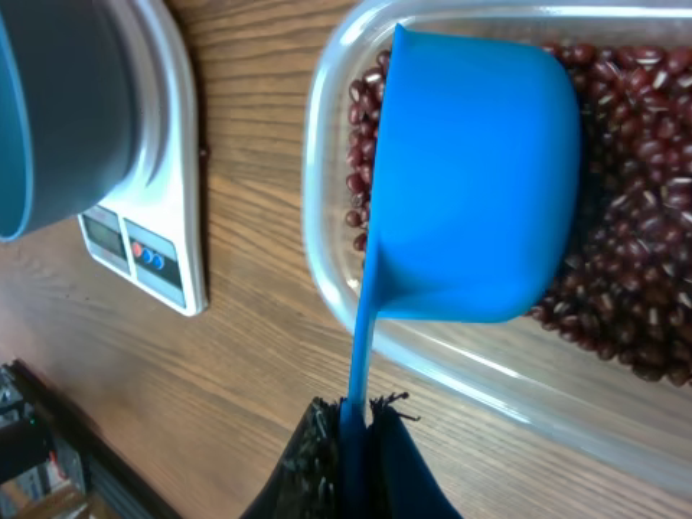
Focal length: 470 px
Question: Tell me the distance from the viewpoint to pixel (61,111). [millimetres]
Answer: Pixel (61,111) sits about 226 mm away.

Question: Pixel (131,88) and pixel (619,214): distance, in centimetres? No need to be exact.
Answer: Roughly 25 cm in a straight line.

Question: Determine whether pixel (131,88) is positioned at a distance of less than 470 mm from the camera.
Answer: yes

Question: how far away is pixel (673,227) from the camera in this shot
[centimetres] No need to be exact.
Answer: About 12 cm.

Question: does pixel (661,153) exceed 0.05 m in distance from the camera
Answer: yes

